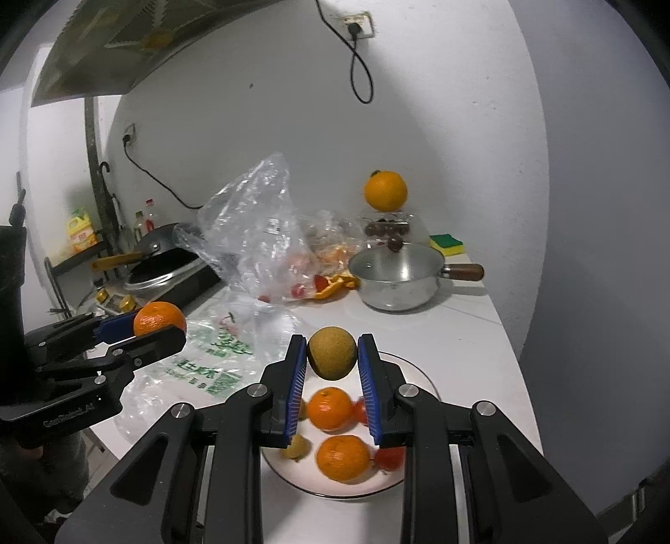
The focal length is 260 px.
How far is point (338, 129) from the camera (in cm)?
60.0
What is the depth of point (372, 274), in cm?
46.2
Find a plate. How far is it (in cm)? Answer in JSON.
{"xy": [423, 376], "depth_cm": 24.2}
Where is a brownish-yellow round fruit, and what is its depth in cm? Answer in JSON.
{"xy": [332, 353], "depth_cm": 11.4}
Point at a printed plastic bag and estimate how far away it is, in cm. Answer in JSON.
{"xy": [209, 360], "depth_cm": 36.2}
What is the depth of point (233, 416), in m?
0.06
